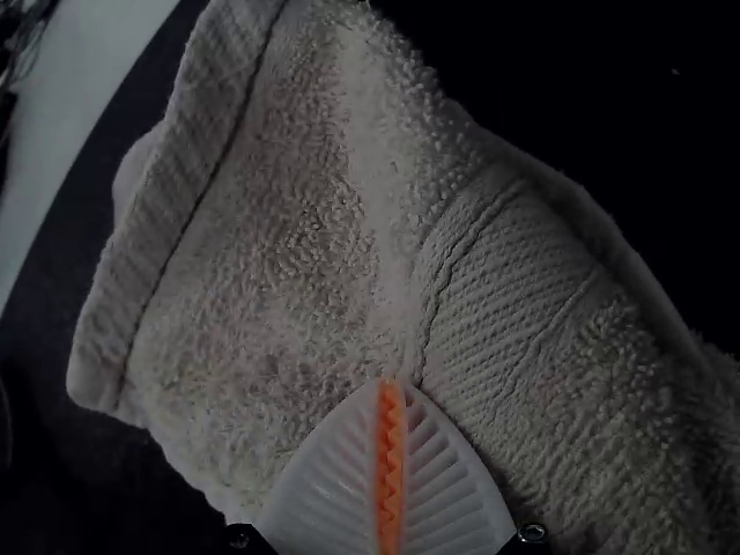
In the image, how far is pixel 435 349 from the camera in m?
0.123

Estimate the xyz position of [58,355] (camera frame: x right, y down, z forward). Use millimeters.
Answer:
(-172, 35, 301)

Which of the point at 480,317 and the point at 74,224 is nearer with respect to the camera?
the point at 480,317

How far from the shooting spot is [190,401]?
165 millimetres

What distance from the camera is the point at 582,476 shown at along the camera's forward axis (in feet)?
0.339

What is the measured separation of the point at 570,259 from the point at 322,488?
2.51 inches

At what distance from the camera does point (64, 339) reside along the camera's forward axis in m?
0.301

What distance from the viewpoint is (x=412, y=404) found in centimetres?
12.3

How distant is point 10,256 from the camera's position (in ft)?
1.439

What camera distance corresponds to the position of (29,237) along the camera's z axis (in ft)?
1.344

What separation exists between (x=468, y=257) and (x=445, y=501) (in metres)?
0.046

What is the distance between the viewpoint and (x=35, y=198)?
434 mm

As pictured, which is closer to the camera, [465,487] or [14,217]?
[465,487]

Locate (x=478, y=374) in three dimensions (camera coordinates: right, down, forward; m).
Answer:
(0.018, 0.016, 0.116)

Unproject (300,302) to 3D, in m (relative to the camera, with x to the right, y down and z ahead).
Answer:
(-0.019, 0.003, 0.153)

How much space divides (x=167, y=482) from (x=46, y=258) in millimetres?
225

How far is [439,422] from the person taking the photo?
11.8cm

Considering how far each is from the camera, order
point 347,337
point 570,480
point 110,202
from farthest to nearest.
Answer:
1. point 110,202
2. point 347,337
3. point 570,480

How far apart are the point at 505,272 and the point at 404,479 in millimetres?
42

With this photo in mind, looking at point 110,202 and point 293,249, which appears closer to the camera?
point 293,249

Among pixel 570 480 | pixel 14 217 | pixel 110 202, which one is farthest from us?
pixel 14 217

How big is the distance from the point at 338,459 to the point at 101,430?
17.4 centimetres

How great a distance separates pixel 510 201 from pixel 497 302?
0.068ft
